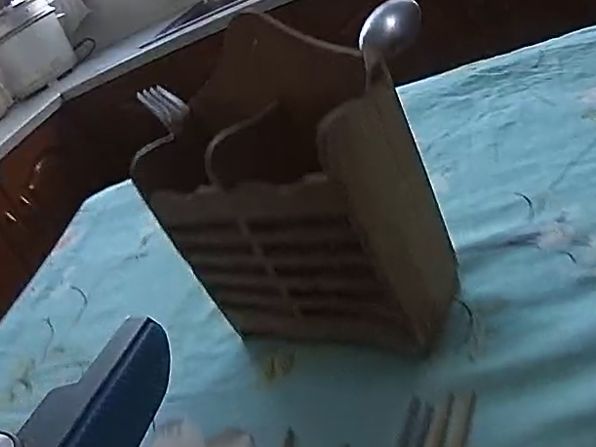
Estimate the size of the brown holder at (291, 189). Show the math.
Actual span ≈ 19.5 cm
Opposite edges: (217, 68), (414, 352)
Span in pixels = √((414 - 217)² + (352 - 68)²) = 346 px
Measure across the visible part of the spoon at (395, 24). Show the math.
Actual span ≈ 3.8 cm
Opposite edges: (361, 54), (418, 5)
Span in pixels = √((418 - 361)² + (54 - 5)²) = 75 px
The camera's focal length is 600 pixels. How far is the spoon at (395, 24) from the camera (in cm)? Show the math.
Depth = focal length · actual span / span in pixels = 600 · 3.8 / 75 = 30.4 cm
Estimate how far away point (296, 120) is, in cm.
32.5
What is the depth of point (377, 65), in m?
0.289
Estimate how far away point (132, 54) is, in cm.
145.6
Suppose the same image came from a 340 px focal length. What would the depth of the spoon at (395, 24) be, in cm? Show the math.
Depth = focal length · actual span / span in pixels = 340 · 3.8 / 75 = 17.2 cm
